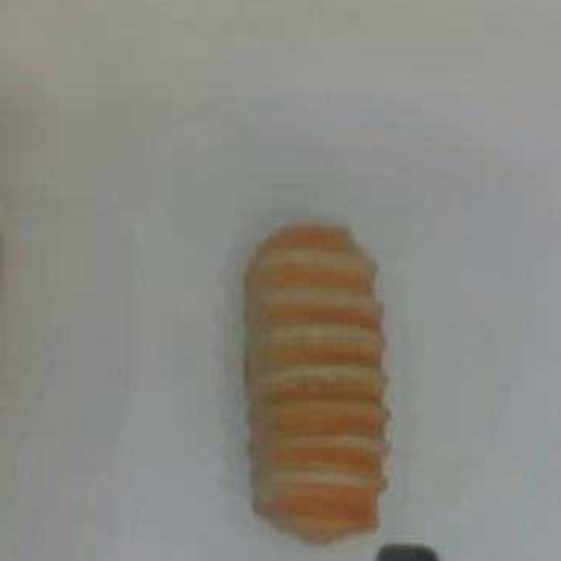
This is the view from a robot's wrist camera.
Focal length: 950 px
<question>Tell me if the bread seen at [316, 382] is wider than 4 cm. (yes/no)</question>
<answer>yes</answer>
